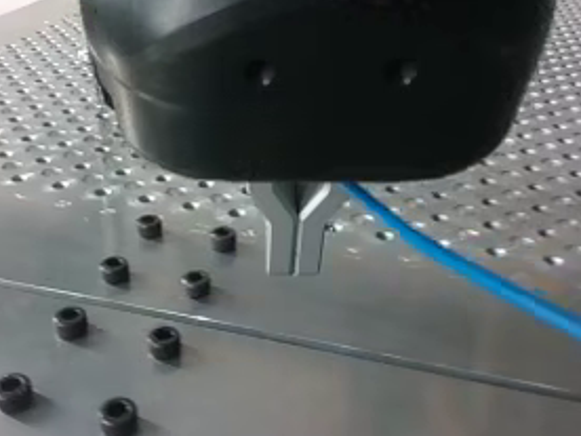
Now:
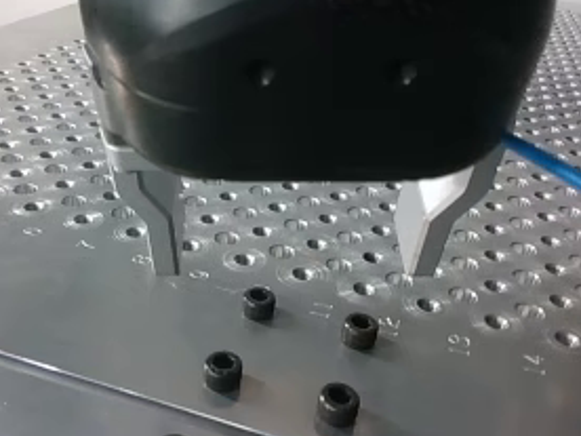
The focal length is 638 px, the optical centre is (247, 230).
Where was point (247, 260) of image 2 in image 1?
[147, 198]
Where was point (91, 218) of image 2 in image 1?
[25, 177]
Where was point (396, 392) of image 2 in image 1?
[243, 276]
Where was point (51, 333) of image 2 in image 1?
out of view
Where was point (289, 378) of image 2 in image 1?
[164, 272]
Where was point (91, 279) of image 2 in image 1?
[21, 219]
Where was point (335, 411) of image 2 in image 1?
[190, 287]
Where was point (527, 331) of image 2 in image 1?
[355, 232]
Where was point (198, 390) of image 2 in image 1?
[95, 284]
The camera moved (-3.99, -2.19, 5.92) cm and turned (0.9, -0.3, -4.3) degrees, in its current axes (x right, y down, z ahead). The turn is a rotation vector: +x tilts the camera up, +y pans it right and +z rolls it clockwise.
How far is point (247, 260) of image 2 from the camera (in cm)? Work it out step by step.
Same point in image 1: (147, 198)
Lens distortion: small
With the camera's turn undone = (147, 198) rotated by (-0.9, 0.3, 4.3) degrees = (153, 201)
Shift in x = 153 - 247 = -94 px
Pixels from centre = 153 - 247 = -94 px
Depth = (focal length × move right - pixels from centre × move ahead) / shift = (638 × (-3.99) - (-94) × 5.92) / (-94) = (-2545.62 - (-556.48)) / (-94) = -1989.14 / (-94) = 21.2 cm
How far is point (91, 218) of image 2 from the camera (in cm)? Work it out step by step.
Same point in image 1: (25, 177)
Lens distortion: small
With the camera's turn undone = (25, 177) rotated by (-0.9, 0.3, 4.3) degrees = (33, 171)
Shift in x = 33 - 91 = -58 px
Pixels from centre = 33 - 247 = -214 px
Depth = (focal length × move right - pixels from centre × move ahead) / shift = (638 × (-3.99) - (-214) × 5.92) / (-58) = (-2545.62 - (-1266.88)) / (-58) = -1278.74 / (-58) = 22.0 cm
